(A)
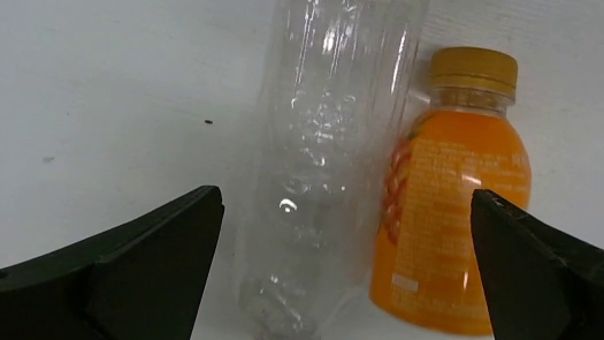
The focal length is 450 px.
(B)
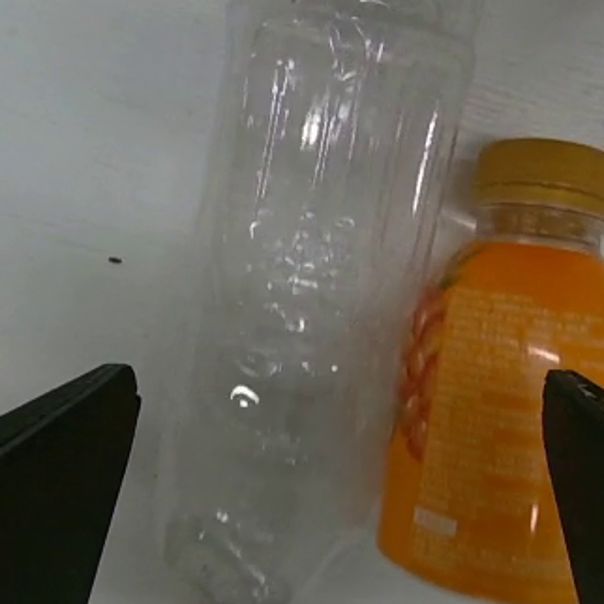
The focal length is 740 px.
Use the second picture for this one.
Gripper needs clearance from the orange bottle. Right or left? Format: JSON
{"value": "left"}

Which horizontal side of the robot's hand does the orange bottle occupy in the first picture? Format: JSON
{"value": "right"}

